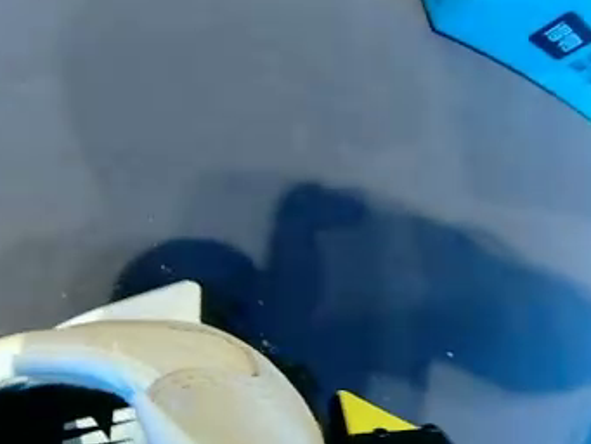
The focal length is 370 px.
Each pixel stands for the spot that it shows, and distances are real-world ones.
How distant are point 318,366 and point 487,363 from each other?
125mm

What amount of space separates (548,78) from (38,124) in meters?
0.427

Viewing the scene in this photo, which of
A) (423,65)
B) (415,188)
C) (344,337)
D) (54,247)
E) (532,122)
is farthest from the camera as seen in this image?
(532,122)

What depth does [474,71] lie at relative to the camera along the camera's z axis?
10.33 inches

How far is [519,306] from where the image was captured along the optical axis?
0.225 m

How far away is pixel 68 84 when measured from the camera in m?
0.151

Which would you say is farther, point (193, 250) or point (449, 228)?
point (449, 228)

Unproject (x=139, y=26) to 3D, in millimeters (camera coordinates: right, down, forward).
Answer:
(-87, -112, 171)

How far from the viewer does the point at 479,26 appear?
0.790 ft

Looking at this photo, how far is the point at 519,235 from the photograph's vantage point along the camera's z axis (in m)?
0.238

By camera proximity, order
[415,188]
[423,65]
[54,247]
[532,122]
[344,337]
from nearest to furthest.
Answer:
[54,247] < [344,337] < [415,188] < [423,65] < [532,122]

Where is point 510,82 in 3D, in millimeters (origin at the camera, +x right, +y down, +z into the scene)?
(200, -137, 284)

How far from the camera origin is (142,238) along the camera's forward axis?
15.1 centimetres

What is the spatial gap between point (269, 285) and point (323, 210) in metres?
0.047

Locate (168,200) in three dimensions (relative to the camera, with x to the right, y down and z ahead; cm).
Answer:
(-5.7, -1.1, 15.8)

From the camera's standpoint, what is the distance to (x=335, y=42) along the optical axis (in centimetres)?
21.4

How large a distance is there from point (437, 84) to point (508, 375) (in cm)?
21.6

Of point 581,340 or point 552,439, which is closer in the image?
point 552,439

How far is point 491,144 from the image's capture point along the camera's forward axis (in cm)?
24.7

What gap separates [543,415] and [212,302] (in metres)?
0.277

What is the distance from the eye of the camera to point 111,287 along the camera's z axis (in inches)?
5.58

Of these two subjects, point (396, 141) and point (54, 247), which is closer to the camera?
point (54, 247)

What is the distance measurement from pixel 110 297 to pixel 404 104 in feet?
0.662
